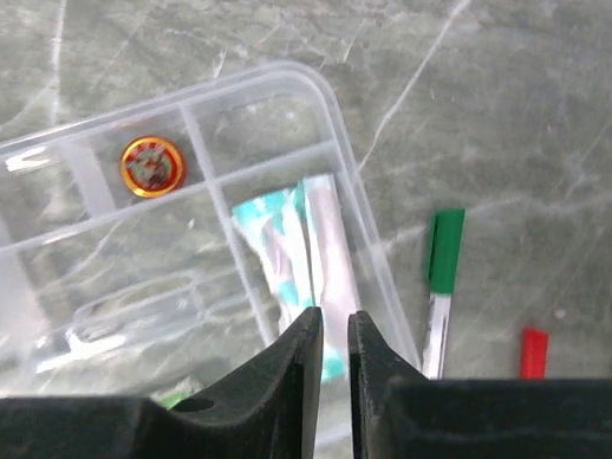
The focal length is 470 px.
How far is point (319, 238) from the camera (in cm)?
20.5
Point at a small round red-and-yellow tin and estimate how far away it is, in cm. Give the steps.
Pixel: (151, 163)
Endpoints: (123, 180), (180, 151)
Size in the image = √((180 - 123)² + (180 - 151)²) = 64 px
True size ≈ 2.6 cm
Depth = focal length × true size / size in the image = 470 × 2.6 / 64 = 19.1 cm
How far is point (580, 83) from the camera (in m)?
0.23
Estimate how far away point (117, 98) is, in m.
0.20
